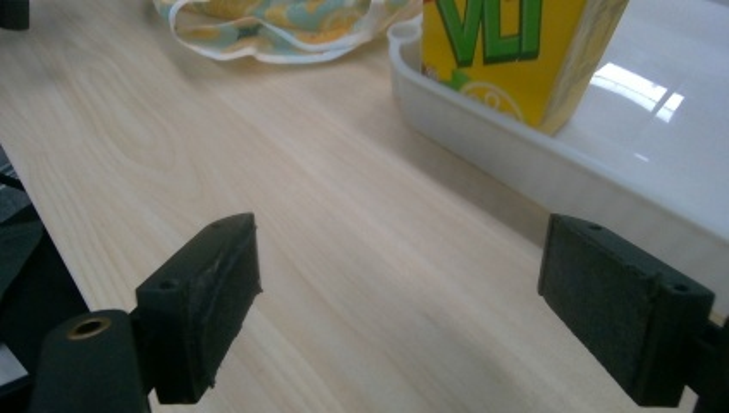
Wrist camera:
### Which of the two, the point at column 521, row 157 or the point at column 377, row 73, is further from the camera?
I'd go with the point at column 377, row 73.

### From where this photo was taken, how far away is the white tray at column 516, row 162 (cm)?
About 15.3 centimetres.

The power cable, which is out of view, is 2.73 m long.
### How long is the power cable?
The power cable is 2.73 m long.

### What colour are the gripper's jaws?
The gripper's jaws are black.

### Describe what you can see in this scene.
A gripper with two open jaws is held over a light wood-grain table. Beyond it are a white tray with a yellow carton that has green lettering, and a patterned cloth-like item near the top edge. A dark area is visible past the table's edge on the left.

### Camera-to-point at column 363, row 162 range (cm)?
The camera is 18.8 centimetres from the point at column 363, row 162.

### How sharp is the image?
Slightly soft and blurry.

